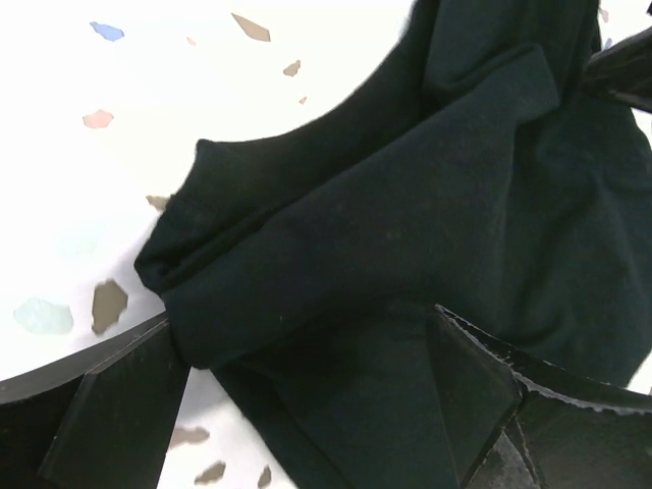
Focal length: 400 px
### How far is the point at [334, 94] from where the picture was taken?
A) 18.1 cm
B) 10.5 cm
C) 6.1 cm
A

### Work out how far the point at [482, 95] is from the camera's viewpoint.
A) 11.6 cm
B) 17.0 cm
B

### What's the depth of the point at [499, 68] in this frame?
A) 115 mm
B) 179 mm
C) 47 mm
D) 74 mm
B

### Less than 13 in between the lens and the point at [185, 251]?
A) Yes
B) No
A

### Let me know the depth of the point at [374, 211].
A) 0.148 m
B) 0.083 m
A

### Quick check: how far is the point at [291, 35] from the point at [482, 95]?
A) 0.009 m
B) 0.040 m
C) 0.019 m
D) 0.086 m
D

